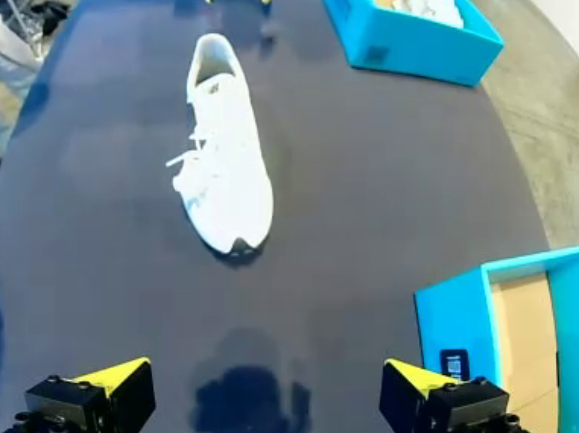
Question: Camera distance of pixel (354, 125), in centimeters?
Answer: ~48.5 cm

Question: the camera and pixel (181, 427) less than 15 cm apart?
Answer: no

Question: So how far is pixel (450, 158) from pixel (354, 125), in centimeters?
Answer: ~17.4 cm

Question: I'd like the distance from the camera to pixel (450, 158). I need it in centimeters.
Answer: ~48.8 cm

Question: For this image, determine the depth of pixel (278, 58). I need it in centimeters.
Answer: ~52.9 cm

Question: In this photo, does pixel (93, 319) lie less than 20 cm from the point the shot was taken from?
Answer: no

